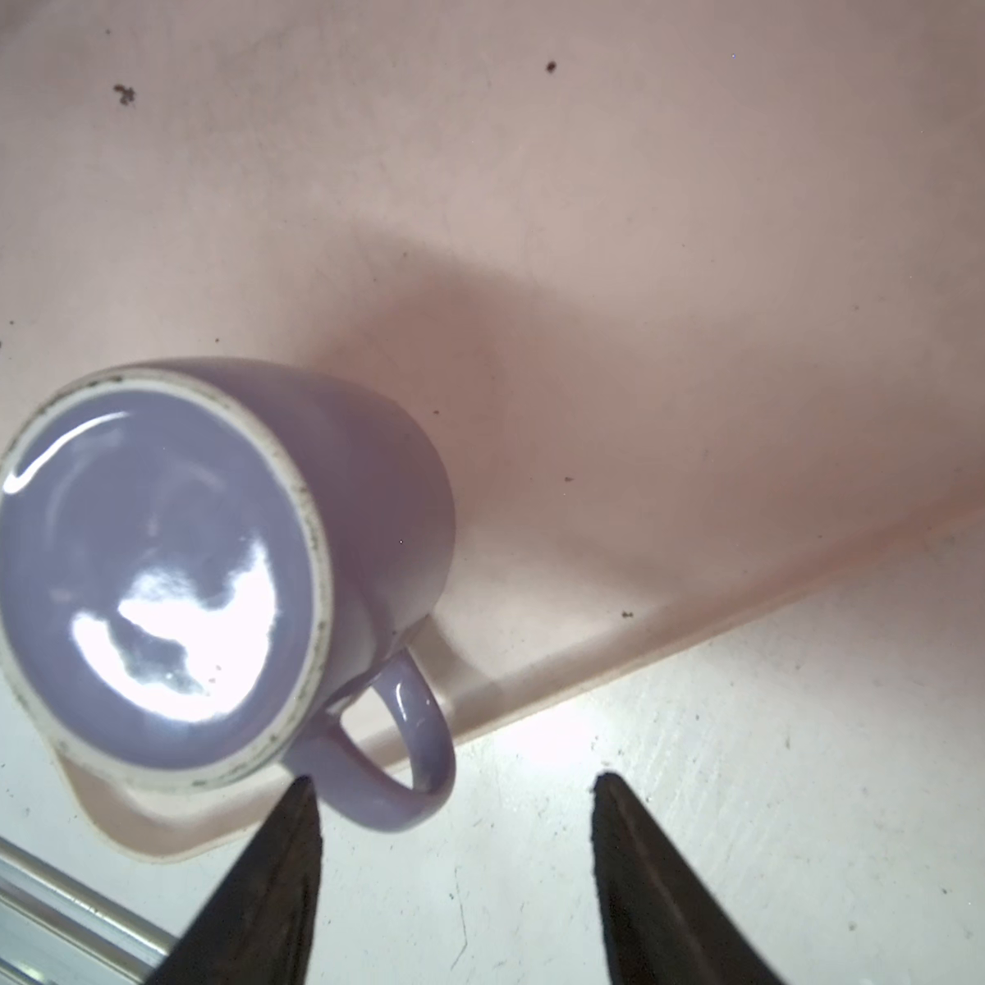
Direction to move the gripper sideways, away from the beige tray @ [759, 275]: left.
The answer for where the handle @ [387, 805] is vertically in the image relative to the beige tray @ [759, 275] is down.
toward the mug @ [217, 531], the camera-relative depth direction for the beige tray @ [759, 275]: closer
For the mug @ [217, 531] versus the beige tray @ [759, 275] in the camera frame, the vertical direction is down.
